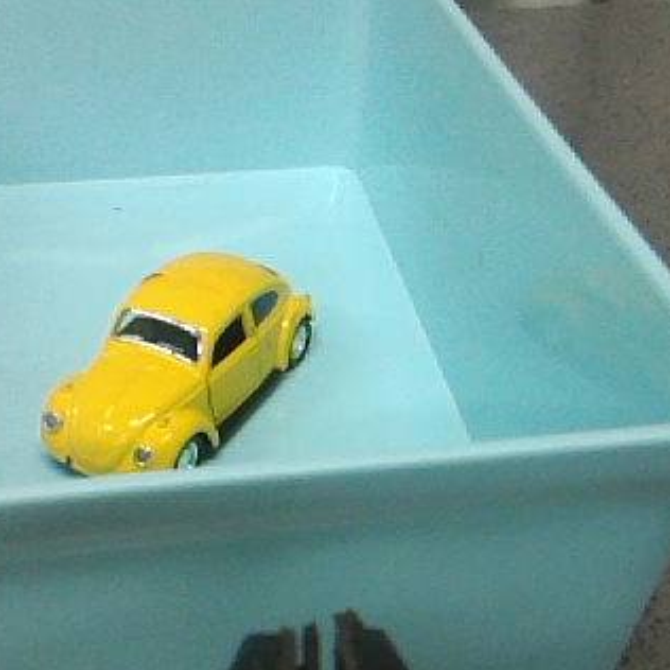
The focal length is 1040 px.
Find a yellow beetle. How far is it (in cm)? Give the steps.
Location: (215, 321)
Opposite edges: (76, 469), (271, 269)
Apparent span = √((271 - 76)² + (469 - 269)²) = 279 px
True span ≈ 8.8 cm
Depth = focal length · true span / apparent span = 1040 · 8.8 / 279 = 32.8 cm
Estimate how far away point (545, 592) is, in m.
0.20
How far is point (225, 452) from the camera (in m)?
0.32
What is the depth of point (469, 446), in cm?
16.9
